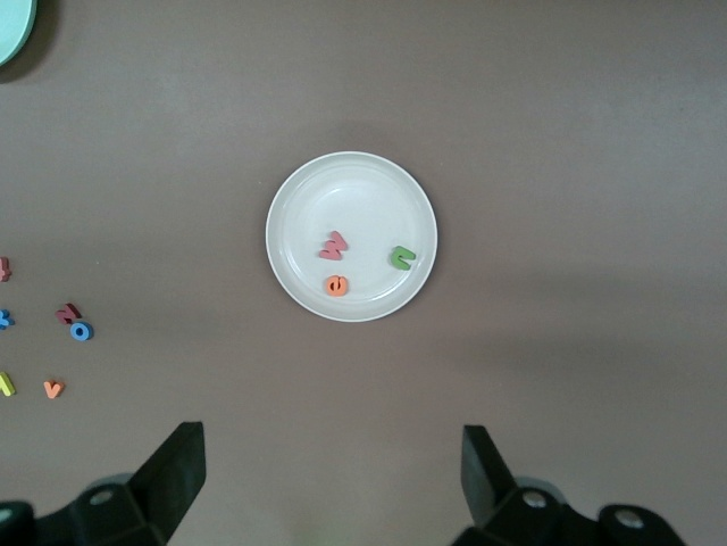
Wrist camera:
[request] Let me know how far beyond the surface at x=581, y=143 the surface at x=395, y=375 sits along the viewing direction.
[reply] 79 millimeters
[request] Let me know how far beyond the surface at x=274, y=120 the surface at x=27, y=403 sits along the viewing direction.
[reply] 111 millimeters
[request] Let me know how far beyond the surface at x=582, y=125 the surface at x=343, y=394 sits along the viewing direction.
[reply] 94 millimeters
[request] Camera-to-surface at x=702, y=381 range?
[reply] 543 millimeters
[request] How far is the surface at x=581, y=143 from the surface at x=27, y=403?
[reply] 802 millimeters
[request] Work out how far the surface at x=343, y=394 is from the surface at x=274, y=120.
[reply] 352 millimeters
